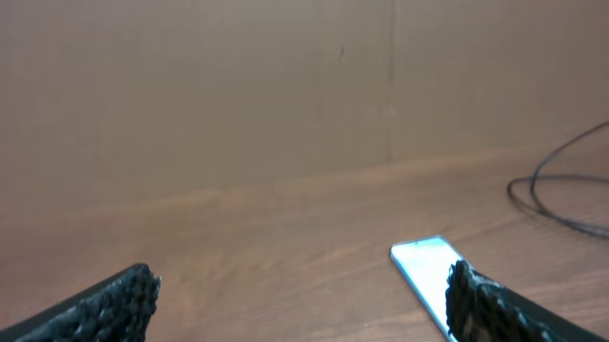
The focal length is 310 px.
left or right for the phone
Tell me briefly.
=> Right for the phone.
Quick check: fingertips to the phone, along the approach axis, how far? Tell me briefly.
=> Roughly 22.0 cm ahead of the tips.
